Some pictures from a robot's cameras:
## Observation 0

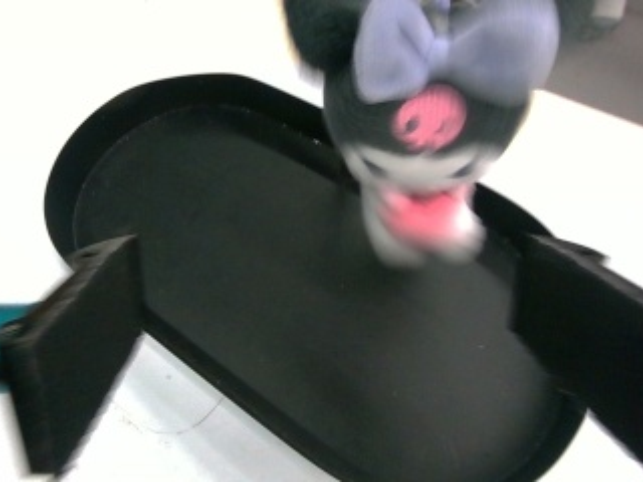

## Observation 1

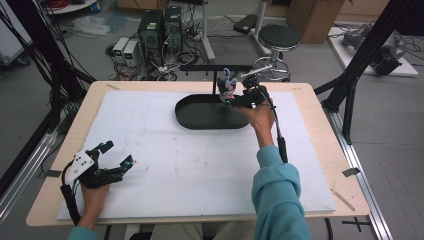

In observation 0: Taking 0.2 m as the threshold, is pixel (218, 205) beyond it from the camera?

yes

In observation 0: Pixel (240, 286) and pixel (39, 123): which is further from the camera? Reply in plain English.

Checking pixel (240, 286) against pixel (39, 123), the farther from the camera turns out to be pixel (39, 123).

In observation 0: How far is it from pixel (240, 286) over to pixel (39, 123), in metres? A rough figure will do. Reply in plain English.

The distance of pixel (240, 286) from pixel (39, 123) is about 0.21 m.

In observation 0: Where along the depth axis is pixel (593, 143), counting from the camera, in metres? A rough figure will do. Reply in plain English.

Looking through the camera, pixel (593, 143) is about 0.30 m away.

